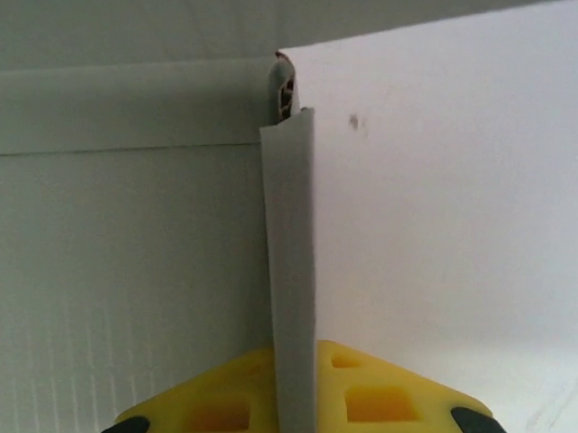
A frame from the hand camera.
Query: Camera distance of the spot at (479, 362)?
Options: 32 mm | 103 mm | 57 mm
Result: 103 mm
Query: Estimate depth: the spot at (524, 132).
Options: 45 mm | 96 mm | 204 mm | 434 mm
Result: 96 mm
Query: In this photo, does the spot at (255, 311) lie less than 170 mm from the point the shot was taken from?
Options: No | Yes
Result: Yes
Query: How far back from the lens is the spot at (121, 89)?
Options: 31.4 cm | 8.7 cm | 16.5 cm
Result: 8.7 cm
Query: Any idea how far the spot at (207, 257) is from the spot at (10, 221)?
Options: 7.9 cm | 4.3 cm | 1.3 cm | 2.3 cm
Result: 4.3 cm
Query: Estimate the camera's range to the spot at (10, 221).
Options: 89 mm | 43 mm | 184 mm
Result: 89 mm
